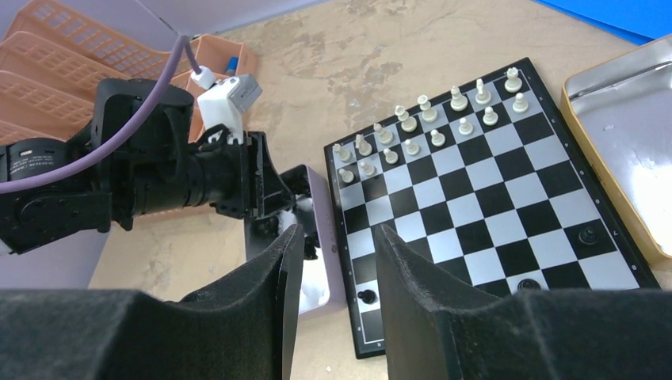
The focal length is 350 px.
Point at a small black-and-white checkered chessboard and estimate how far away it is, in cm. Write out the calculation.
Pixel: (490, 201)
Opposite edges: (338, 234), (591, 172)
Size in pixels = √((591 − 338)² + (234 − 172)²) = 260 px
True size ≈ 27.6 cm
Distance = focal length × true size ÷ size in pixels = 350 × 27.6 ÷ 260 = 37.2 cm
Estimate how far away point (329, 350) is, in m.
0.405
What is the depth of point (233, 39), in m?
0.760
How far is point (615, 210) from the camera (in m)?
0.307
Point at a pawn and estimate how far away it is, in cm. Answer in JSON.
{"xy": [430, 114], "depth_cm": 42.5}
